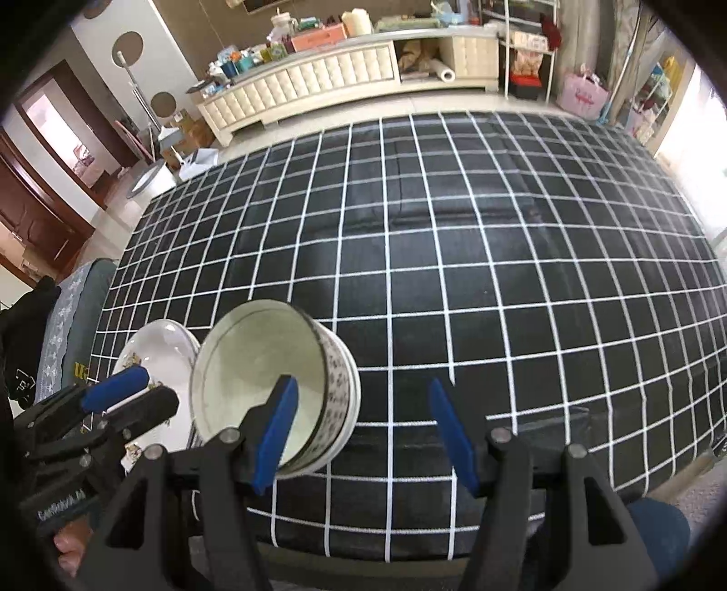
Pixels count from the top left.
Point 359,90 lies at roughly 44.0 in from the camera.
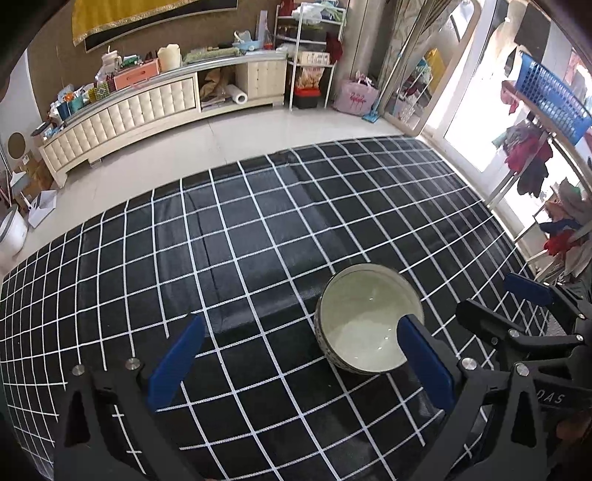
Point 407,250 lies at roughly 11.1 in from the camera.
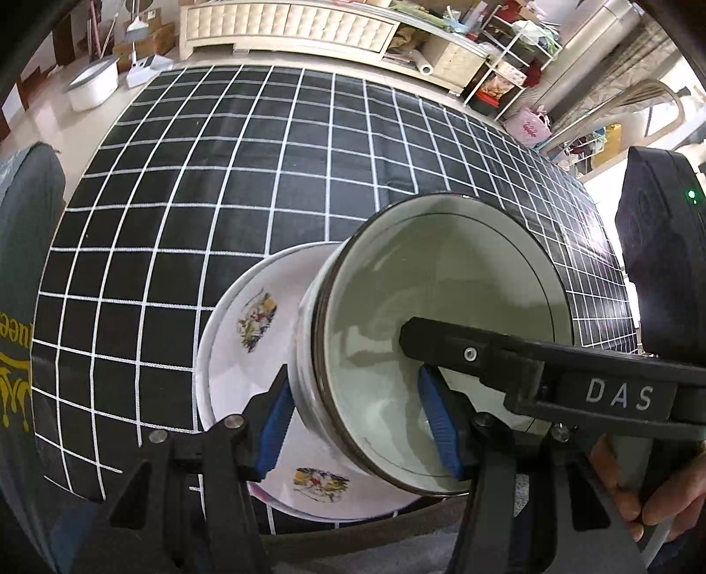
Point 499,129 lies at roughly 52.1 in from the camera.
